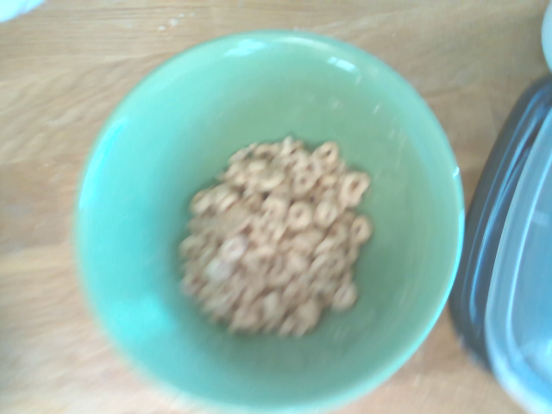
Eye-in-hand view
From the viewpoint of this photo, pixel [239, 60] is 23.4 cm away.
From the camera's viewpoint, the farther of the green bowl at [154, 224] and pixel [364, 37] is pixel [364, 37].
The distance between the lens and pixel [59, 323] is 28.5 cm.
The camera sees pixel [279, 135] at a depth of 28.0 cm.
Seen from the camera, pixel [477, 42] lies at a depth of 30.7 cm.
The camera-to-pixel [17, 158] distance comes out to 30.2 cm.
